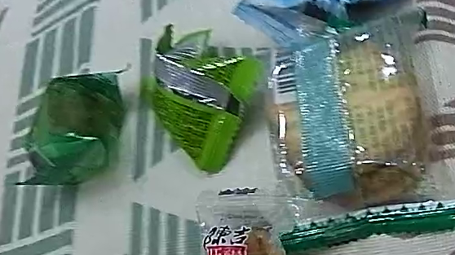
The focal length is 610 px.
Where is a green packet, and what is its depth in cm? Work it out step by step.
Pixel: (200, 87)
Edges: (152, 79), (243, 116)
Size in the image = sqrt((243 - 152)^2 + (116 - 79)^2) = 98 px
Physical size: about 3.6 cm
Distance = focal length * physical size / size in the image = 610 * 3.6 / 98 = 22.4 cm
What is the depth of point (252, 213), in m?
0.146
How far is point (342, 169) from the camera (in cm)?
17.5
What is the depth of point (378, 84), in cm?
18.2
